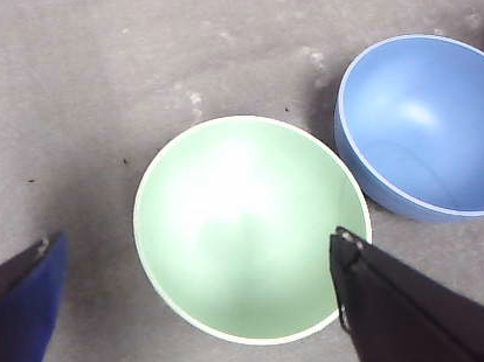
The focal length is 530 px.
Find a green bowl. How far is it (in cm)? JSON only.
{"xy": [243, 197], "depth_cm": 40.4}
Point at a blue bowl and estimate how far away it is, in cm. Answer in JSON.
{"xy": [441, 132], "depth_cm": 43.7}
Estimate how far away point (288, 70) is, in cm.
47.8
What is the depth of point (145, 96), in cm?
45.6
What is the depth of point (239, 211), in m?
0.403
